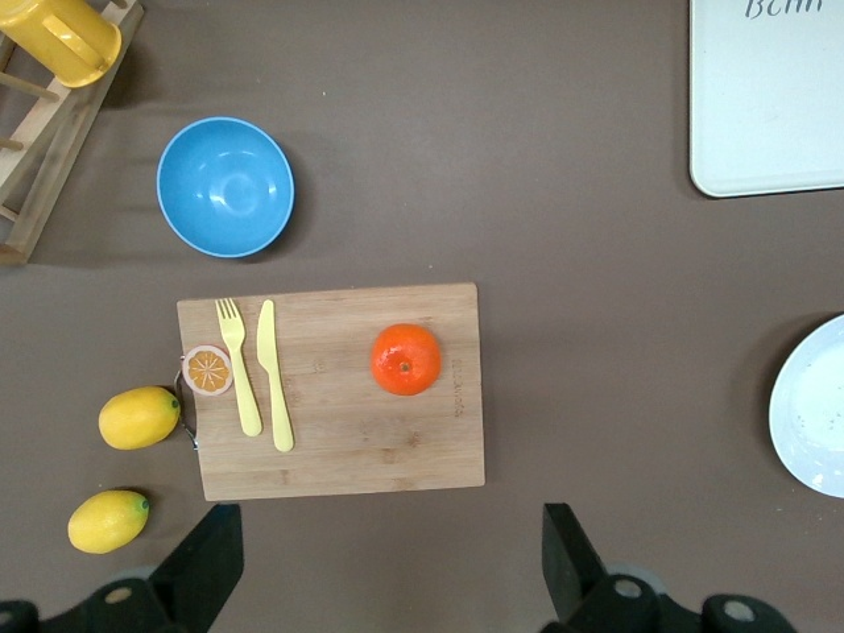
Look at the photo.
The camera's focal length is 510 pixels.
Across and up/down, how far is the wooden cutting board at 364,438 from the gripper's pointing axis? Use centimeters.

6.1 to the left, 10.7 down

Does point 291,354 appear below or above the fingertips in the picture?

above

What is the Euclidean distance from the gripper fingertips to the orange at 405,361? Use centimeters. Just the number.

34.8

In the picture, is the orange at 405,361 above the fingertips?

yes

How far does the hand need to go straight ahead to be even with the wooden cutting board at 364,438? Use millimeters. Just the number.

413

